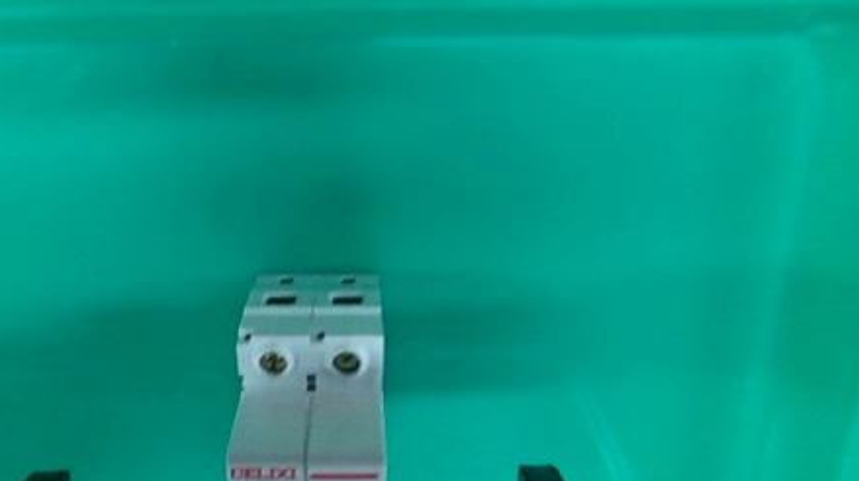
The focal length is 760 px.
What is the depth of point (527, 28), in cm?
19.5
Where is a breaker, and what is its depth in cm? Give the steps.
Location: (312, 468)
Edge pixels: (229, 452), (386, 452)
Size in the image = 386 - 229 = 157 px
Actual size ~ 3.4 cm
Depth = focal length * actual size / size in the image = 760 * 3.4 / 157 = 16.5 cm
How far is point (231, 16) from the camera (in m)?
0.192
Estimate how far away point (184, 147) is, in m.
0.210
